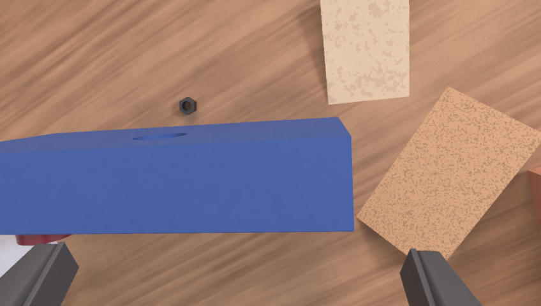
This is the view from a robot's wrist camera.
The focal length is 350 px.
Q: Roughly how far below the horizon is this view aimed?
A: about 77 degrees
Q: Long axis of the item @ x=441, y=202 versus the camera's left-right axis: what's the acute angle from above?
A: about 59 degrees
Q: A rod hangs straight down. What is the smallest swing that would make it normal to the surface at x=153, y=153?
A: about 0 degrees
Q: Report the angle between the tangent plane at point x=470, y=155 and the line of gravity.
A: about 66 degrees
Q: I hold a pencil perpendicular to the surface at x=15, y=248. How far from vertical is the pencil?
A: about 82 degrees
